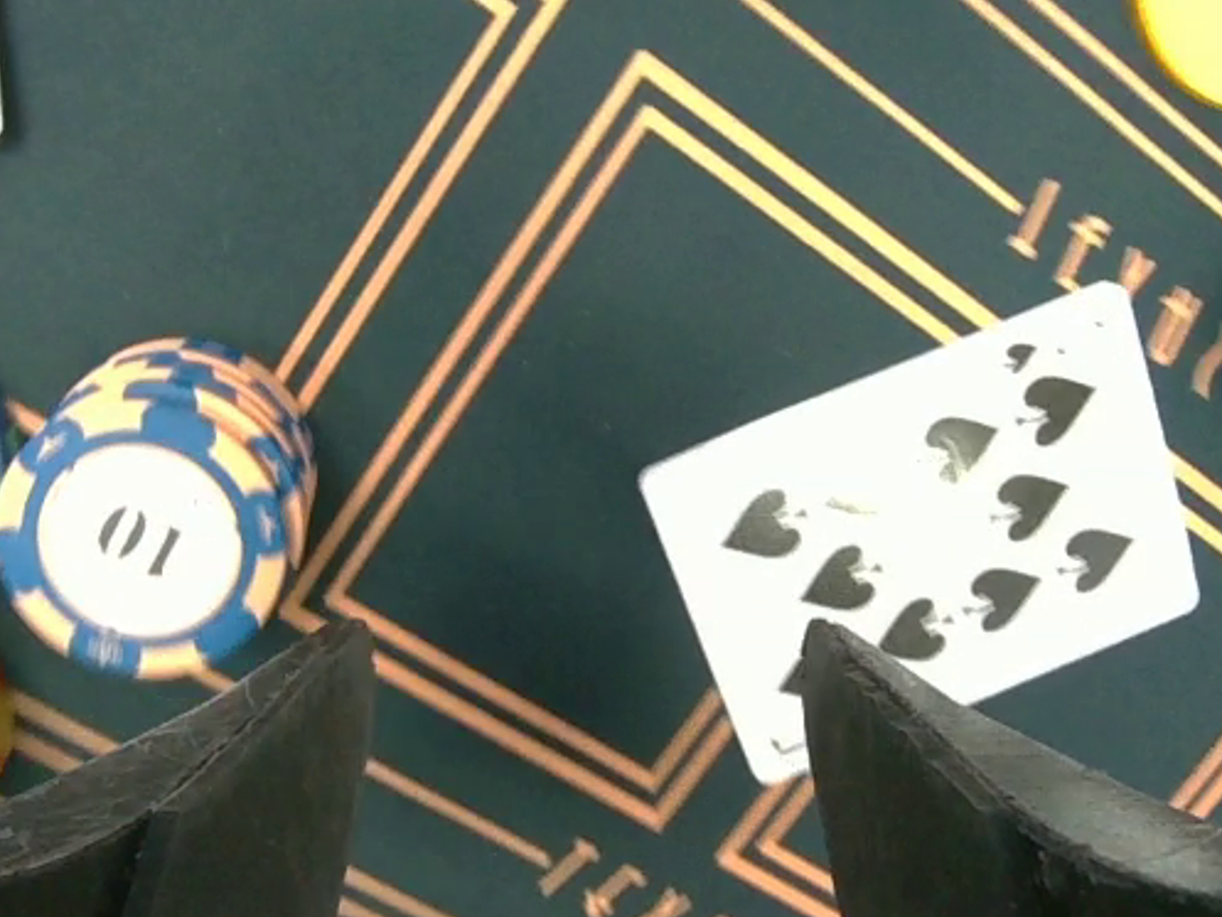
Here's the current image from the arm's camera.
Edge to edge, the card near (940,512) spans 0.09 m.
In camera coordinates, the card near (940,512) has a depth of 0.19 m.
